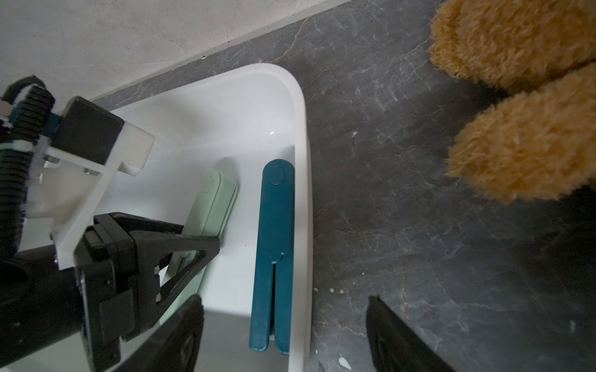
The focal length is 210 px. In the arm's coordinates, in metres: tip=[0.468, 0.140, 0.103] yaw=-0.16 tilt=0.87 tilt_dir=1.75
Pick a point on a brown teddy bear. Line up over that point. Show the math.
Brown teddy bear: pixel (522, 45)
Where the gripper would land: (300, 299)
Gap right in the picture ≈ 0.133 m
Gap up in the picture ≈ 0.129 m
Picture right, in the arm's axes = (cos(yaw), sin(yaw)) = (cos(-0.16), sin(-0.16)) = (0.987, -0.159)
Picture up, in the arm's axes = (-sin(yaw), cos(yaw)) = (0.159, 0.987)
Move = gap right × picture right + gap up × picture up = 0.133 × (0.987, -0.159) + 0.129 × (0.159, 0.987) = (0.152, 0.106) m
Target = tip + move = (0.468, 0.140) + (0.152, 0.106) = (0.620, 0.246) m
Length of the move = √(0.152² + 0.106²) = 0.185 m
Lined up to begin with (within 0.02 m)? 0.185 ≥ 0.02, so no
